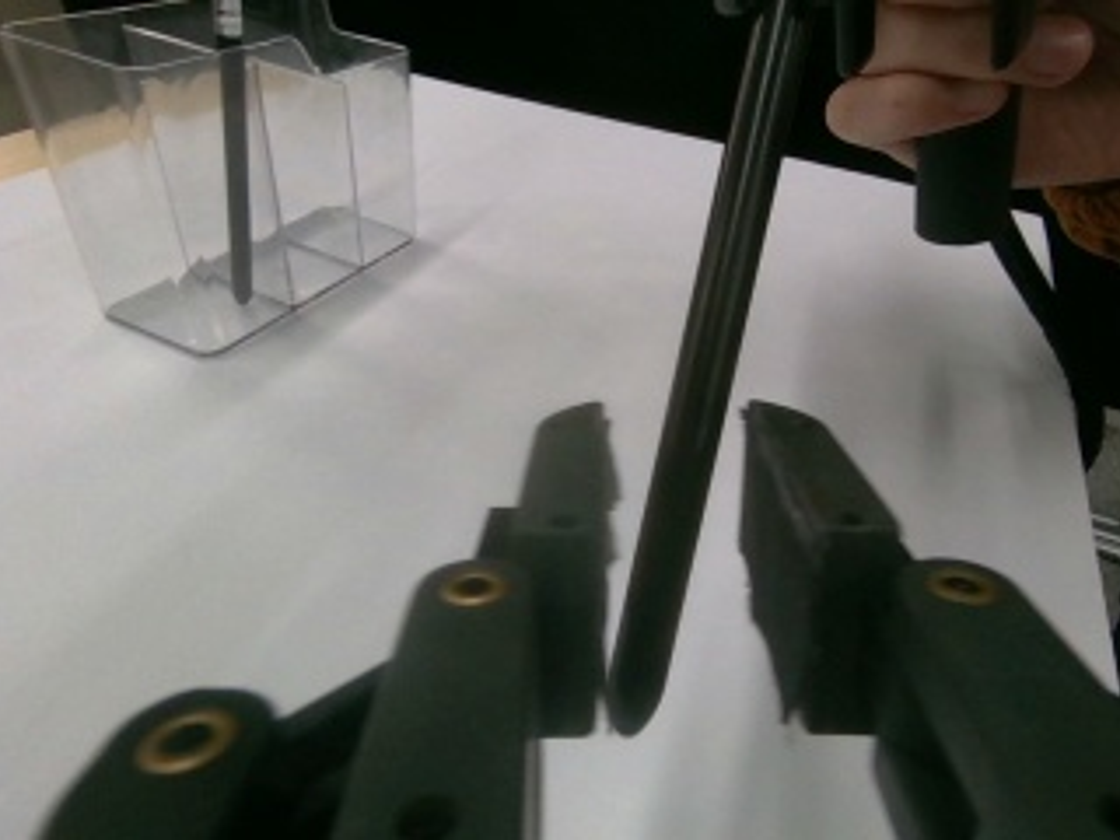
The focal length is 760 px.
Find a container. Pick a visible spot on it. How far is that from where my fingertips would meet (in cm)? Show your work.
Where the fingertips would meet: at (667, 471), depth ≈ 11.4 cm
Container: at (211, 159), depth ≈ 24.2 cm
Ahead = object depth − fingertip depth = 24.2 − 11.4 = 12.8 cm
Right of the fingertips ≈ -13.5 cm
Down from the fingertips ≈ -9.2 cm
Straight-line distance = √(ahead² + right² + down²) = √(12.8² + (-13.5)² + (-9.2)²) = 20.8 cm
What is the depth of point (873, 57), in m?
0.18
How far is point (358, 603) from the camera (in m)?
0.20
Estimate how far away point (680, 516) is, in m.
0.09
